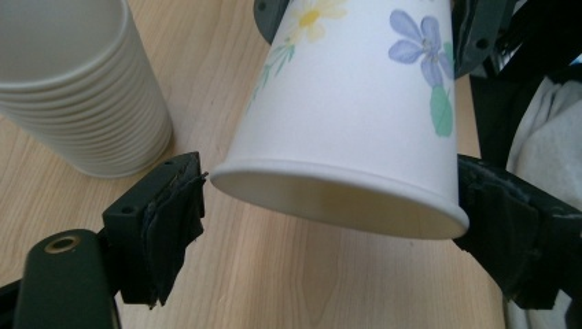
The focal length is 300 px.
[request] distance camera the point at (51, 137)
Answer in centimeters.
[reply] approx. 14.5 centimeters
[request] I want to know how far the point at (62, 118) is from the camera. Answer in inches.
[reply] approx. 5.2 inches
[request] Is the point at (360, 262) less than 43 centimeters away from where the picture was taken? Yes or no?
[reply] yes
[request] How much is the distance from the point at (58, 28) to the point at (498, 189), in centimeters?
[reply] approx. 14.5 centimeters
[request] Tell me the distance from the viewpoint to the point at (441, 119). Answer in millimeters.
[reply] approx. 65 millimeters
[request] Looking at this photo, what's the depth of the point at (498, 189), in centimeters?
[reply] approx. 7.2 centimeters
